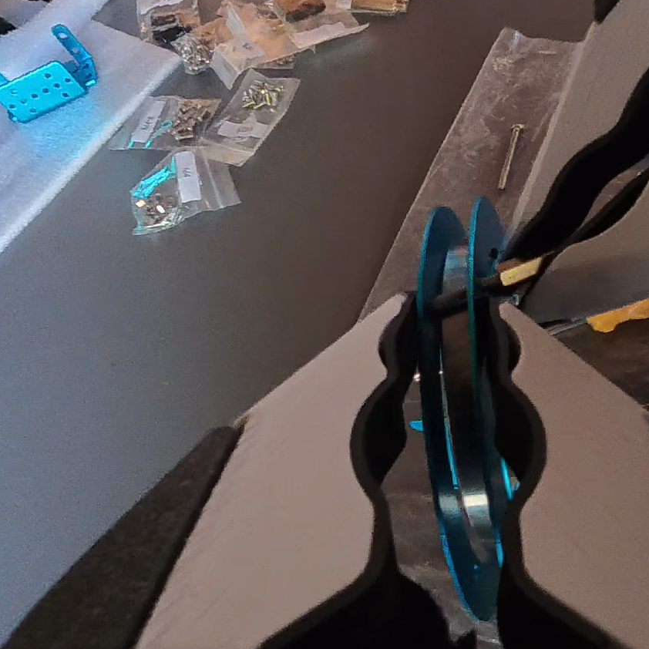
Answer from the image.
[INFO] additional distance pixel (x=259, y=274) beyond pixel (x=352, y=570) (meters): 0.25
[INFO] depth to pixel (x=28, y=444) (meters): 0.32
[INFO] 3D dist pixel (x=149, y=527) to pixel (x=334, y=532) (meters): 0.02
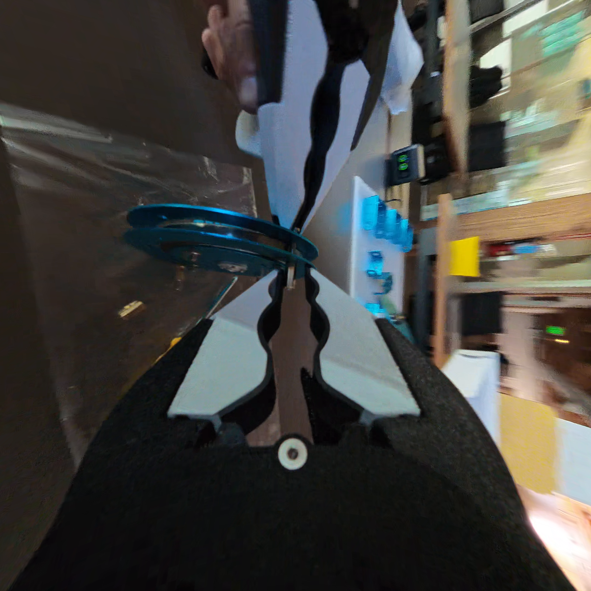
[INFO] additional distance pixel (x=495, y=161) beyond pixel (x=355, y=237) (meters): 1.61
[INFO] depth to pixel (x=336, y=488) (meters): 0.05
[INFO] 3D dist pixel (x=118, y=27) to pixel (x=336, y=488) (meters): 0.29
